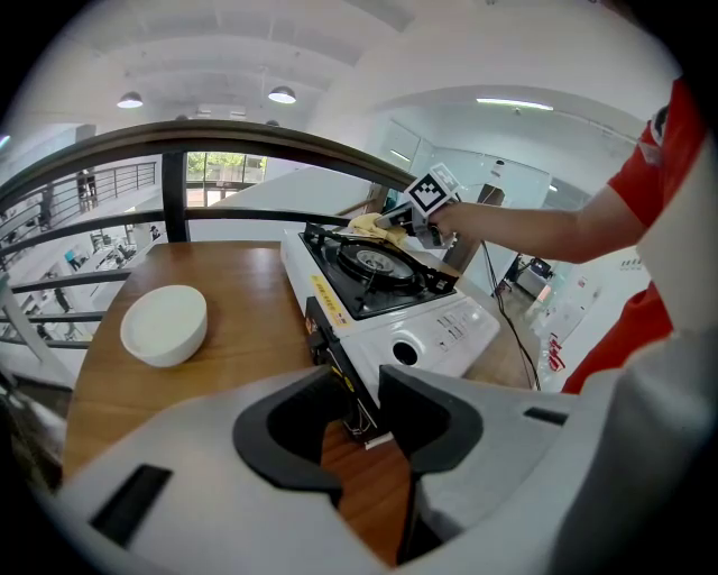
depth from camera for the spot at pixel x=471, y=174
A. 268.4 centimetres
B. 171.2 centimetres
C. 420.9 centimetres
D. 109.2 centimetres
A
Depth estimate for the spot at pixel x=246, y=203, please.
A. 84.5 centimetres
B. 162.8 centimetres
B
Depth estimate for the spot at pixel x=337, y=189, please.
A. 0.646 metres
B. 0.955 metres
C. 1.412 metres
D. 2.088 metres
D
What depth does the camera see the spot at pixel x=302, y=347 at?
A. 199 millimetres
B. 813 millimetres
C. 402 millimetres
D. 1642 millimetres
A
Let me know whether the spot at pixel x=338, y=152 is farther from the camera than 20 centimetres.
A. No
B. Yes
B
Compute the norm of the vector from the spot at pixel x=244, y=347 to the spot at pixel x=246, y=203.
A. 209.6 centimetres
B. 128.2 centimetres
A
